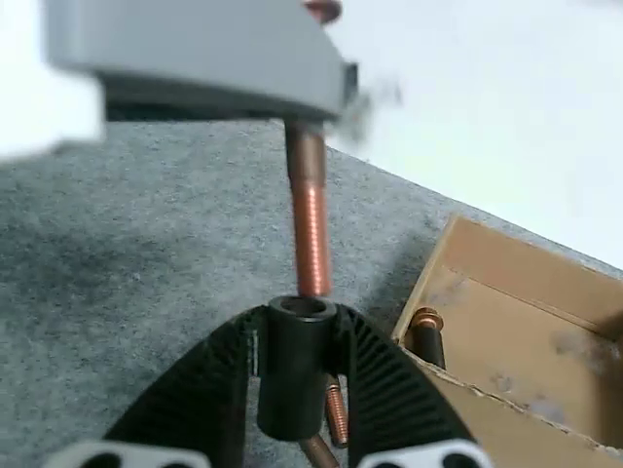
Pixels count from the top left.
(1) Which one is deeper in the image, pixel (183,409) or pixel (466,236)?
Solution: pixel (466,236)
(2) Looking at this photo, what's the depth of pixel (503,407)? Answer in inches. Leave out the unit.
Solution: 7.7
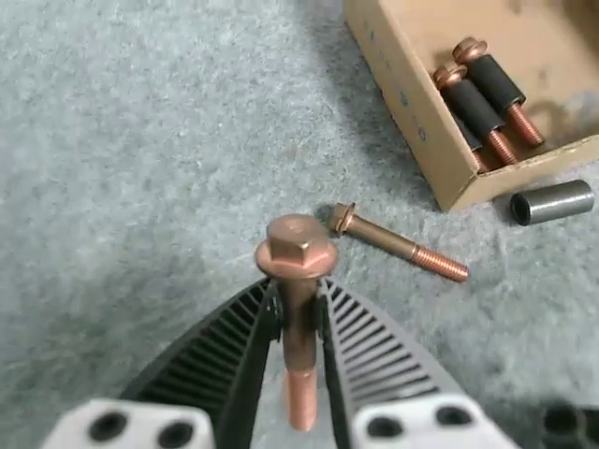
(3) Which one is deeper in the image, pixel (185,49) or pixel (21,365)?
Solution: pixel (185,49)
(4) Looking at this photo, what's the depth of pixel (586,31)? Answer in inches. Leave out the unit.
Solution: 10.8
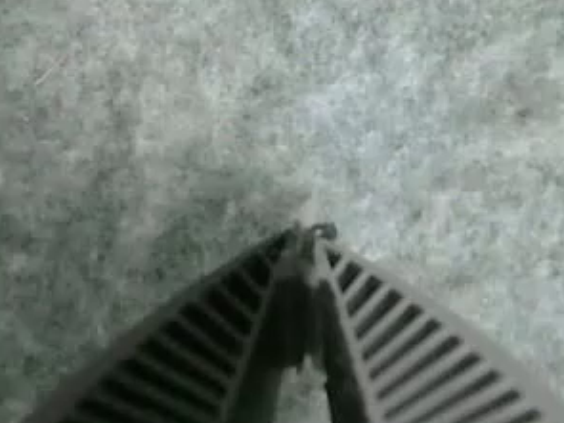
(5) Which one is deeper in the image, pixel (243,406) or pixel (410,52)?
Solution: pixel (410,52)
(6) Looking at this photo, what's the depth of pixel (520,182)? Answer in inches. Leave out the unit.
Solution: 5.0
